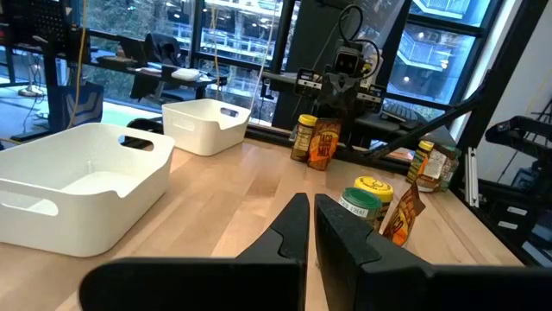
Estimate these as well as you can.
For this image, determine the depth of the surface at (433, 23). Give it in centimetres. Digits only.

310.0

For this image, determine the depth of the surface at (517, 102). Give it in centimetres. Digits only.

289.4

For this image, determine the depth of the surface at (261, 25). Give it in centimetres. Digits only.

323.5

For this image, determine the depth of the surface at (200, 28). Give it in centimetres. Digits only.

332.6

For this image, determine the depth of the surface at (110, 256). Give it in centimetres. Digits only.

29.7

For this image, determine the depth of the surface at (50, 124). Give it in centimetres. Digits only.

241.3

